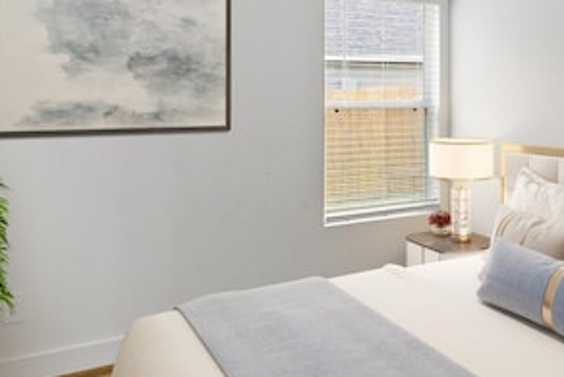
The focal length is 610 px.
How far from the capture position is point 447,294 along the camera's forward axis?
261 centimetres

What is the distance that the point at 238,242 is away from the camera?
373 centimetres

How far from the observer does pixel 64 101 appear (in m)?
3.27

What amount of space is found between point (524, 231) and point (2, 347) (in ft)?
8.48

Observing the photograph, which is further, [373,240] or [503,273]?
[373,240]

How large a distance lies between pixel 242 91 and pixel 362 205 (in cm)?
112

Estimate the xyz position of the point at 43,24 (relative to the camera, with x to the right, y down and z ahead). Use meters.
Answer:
(-1.17, -0.83, 3.17)

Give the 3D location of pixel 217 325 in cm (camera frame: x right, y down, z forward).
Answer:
(-22, 49, 240)

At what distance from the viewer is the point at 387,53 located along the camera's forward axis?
156 inches

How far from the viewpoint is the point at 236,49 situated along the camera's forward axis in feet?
11.7

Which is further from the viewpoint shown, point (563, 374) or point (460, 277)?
point (460, 277)

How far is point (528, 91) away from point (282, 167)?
1554 millimetres

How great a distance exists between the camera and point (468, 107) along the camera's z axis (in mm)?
3939

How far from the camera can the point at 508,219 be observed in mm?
2721

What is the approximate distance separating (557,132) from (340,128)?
136 centimetres

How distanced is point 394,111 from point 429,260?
41.1 inches

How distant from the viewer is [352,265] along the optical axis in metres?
4.03

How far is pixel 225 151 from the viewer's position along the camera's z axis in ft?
11.9

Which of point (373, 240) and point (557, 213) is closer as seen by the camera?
point (557, 213)

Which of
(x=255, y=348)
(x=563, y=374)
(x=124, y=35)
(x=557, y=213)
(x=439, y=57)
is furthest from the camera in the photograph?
(x=439, y=57)

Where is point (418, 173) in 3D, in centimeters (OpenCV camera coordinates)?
(96, -11, 419)

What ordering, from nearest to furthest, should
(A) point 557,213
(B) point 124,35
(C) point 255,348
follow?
1. (C) point 255,348
2. (A) point 557,213
3. (B) point 124,35

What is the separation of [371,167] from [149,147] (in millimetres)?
1440
